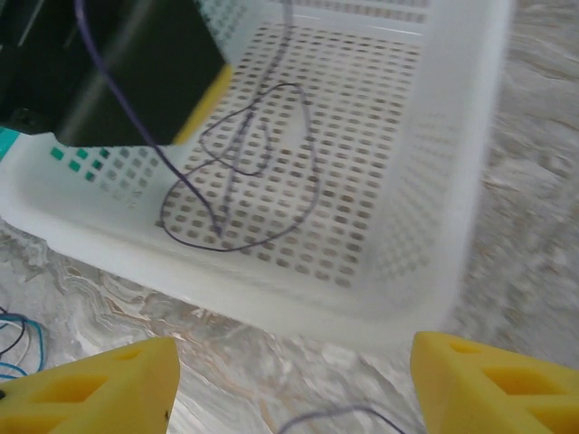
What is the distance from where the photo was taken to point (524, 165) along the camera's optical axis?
0.29 m

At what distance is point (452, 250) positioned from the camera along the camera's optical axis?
0.16m

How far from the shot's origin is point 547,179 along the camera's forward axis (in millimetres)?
282

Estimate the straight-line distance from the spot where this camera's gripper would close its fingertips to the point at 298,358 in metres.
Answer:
0.17

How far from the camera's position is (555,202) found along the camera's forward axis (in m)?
0.27

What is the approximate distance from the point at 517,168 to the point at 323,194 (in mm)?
162

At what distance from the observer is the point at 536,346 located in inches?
9.25

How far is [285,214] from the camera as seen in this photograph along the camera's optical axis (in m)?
0.29

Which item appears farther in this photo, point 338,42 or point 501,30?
point 338,42

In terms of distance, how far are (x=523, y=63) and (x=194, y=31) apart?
0.35 m

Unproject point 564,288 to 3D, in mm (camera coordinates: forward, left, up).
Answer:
(247, -194, -51)

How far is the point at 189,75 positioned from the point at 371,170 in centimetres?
20.7

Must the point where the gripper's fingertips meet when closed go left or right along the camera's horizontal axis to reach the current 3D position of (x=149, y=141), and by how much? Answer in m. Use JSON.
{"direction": "left", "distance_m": 0.049}

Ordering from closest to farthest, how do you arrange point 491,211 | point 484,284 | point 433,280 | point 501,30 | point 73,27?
point 73,27 → point 433,280 → point 501,30 → point 484,284 → point 491,211

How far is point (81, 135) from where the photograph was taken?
0.345 feet

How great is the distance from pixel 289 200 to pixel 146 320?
14.6cm

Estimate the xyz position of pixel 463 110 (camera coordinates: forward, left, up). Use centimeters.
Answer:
(19.6, -9.7, 6.0)

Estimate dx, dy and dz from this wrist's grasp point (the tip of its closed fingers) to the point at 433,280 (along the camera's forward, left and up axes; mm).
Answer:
(64, -63, 7)

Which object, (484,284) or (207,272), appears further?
(484,284)

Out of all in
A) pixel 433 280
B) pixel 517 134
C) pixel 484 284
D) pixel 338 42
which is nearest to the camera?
pixel 433 280

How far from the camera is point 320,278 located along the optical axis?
265 millimetres

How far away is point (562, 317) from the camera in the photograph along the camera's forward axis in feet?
0.79

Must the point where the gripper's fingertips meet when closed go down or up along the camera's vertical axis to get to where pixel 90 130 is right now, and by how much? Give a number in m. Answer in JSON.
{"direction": "up", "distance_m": 0.062}

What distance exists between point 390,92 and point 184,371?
0.954 ft

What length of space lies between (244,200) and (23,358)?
209mm

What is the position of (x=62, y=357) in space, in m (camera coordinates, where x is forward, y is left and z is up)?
(0.265, 0.173, -0.107)
